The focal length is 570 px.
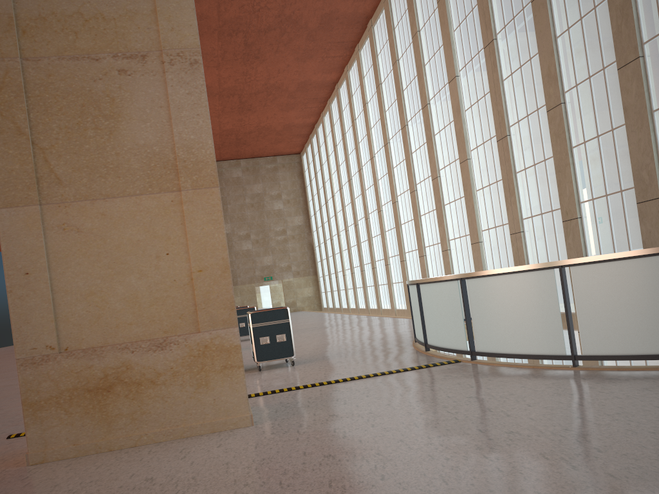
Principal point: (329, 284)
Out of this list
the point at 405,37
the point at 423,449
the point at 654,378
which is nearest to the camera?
the point at 423,449

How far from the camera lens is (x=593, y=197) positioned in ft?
54.2

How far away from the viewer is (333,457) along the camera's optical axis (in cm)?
616

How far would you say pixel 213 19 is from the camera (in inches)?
1224

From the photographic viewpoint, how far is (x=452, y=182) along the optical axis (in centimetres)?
2574

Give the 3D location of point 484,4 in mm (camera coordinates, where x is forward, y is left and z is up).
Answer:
(20779, -5647, 10203)

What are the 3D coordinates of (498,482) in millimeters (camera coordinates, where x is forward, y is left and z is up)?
(4803, -1425, -1669)

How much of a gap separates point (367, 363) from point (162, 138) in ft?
23.4

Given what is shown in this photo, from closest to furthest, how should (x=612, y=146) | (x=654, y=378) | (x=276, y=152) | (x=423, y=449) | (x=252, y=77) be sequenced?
(x=423, y=449) < (x=654, y=378) < (x=612, y=146) < (x=252, y=77) < (x=276, y=152)

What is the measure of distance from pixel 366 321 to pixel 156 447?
21.1m

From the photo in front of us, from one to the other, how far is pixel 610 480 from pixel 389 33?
30.4m

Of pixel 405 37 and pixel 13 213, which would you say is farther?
pixel 405 37

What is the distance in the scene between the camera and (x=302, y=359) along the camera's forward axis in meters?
15.9

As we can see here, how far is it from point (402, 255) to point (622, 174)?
18699 millimetres

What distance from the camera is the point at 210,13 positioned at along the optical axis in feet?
99.7

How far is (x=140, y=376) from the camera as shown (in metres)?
8.04

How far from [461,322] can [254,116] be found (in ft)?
133

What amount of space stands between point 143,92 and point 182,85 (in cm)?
56

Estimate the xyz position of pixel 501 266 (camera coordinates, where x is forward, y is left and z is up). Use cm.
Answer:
(2240, -675, 70)

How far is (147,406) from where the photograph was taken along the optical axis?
8041 mm

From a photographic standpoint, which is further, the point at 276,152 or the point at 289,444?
the point at 276,152

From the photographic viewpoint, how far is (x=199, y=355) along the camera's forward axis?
8.20 m
